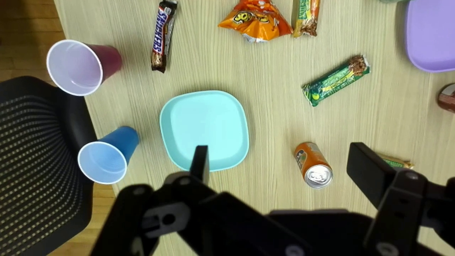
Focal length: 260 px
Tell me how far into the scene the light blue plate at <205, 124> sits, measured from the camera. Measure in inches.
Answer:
22.9 inches.
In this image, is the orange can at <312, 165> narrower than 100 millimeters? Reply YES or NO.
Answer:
YES.
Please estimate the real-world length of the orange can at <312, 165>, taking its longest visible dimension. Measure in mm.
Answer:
109 millimeters.
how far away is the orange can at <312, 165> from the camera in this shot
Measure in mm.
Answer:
492 millimeters.
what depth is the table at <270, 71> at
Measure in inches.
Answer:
21.1 inches.
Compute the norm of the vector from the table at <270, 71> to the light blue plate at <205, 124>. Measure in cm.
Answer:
18.0 centimeters.
